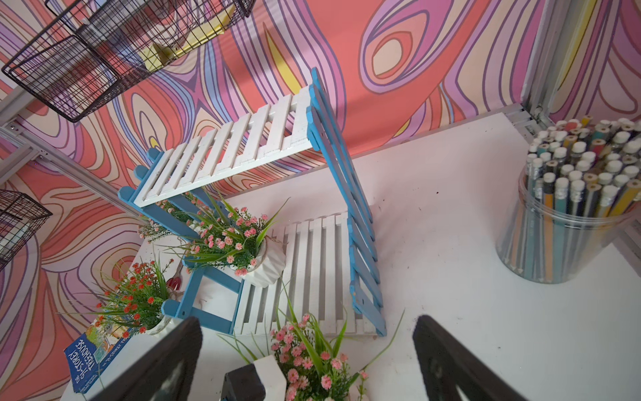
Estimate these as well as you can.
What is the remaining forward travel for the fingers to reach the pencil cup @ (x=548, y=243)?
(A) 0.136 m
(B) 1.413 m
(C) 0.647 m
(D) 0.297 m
(A)
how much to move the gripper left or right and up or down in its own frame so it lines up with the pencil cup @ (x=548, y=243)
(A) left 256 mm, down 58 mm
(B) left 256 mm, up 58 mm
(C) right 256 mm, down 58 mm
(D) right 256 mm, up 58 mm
(C)
